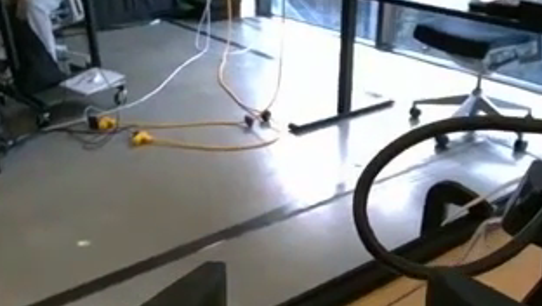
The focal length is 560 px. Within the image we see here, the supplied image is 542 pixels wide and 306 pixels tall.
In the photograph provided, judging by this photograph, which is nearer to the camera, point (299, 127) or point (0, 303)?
point (0, 303)

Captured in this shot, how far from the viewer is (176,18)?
533.9 cm

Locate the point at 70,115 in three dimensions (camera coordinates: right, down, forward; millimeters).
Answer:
(-1136, -209, 3205)

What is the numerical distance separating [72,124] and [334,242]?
1.762 metres

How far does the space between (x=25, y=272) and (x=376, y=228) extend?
1.315m

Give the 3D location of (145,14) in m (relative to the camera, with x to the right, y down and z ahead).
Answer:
(-1.123, -1.225, 5.105)

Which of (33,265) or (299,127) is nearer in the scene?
(33,265)

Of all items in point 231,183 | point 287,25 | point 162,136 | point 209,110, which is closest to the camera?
point 231,183

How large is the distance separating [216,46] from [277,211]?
2.547m

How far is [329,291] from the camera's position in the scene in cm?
51.1

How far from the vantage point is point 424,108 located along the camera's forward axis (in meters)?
3.285

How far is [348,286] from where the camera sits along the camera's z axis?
522 millimetres

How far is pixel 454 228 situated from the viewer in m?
0.609

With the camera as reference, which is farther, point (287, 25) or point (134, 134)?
point (287, 25)

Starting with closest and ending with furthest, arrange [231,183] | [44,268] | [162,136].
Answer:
[44,268] → [231,183] → [162,136]

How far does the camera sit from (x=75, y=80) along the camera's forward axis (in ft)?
11.076

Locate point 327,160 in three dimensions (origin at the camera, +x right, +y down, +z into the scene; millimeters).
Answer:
(277, 41, 2769)

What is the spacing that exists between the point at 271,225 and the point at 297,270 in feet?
1.004

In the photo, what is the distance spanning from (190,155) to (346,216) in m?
0.914

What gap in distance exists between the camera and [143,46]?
4581mm

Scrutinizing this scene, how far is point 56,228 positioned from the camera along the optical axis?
2.196 m

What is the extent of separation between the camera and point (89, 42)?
352.8 cm

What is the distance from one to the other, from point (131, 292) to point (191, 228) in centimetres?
42.0
